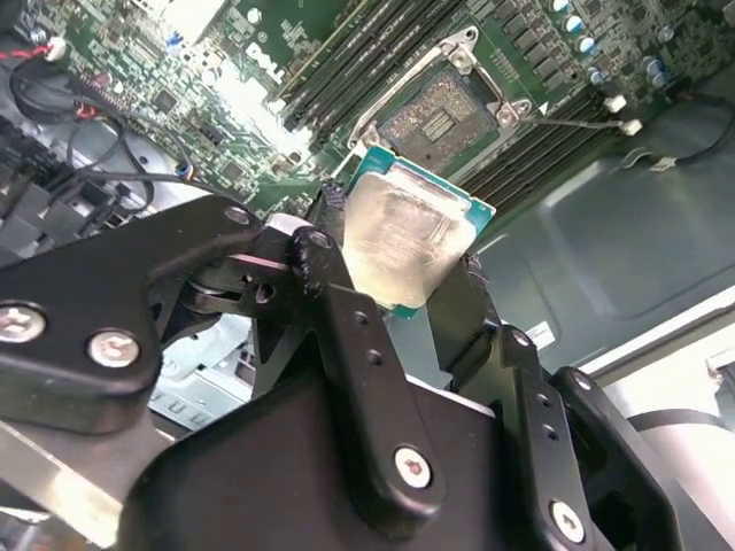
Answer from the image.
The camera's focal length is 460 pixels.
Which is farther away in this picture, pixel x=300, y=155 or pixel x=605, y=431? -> Pixel x=300, y=155
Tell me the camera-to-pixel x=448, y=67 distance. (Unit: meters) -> 0.268 m
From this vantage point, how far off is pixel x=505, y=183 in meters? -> 0.312 m
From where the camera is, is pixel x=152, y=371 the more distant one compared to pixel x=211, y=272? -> No
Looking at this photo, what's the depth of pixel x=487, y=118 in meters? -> 0.285 m
